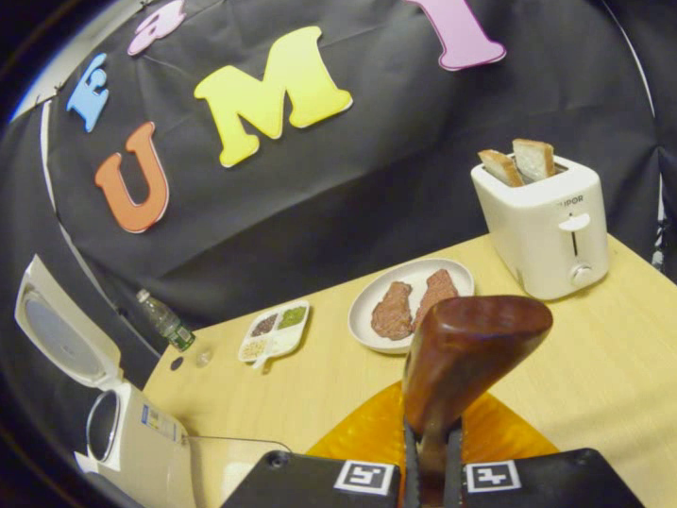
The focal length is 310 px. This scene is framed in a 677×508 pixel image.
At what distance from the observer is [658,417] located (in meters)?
0.103

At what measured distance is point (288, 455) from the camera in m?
0.072

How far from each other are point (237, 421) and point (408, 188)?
0.626m

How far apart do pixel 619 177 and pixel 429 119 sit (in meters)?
0.526

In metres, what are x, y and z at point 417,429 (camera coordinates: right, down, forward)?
(0.023, 0.069, 0.087)

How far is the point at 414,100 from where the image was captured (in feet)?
1.869

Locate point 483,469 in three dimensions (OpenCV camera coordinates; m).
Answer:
(0.032, 0.066, 0.054)

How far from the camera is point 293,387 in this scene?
1.377ft

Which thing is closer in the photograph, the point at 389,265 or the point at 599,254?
the point at 599,254

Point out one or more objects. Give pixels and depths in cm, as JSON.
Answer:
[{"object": "toaster", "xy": [544, 222], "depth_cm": 25.6}, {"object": "pale table", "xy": [650, 387], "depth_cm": 13.2}]

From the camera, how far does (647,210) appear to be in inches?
19.91

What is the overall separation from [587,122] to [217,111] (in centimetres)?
91.5

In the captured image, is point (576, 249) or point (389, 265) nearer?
point (576, 249)

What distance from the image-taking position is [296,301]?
25.70 inches

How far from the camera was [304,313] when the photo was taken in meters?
0.574

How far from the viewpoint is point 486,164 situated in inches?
14.80

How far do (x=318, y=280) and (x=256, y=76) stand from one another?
2.013ft

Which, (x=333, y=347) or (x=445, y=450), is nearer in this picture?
(x=445, y=450)
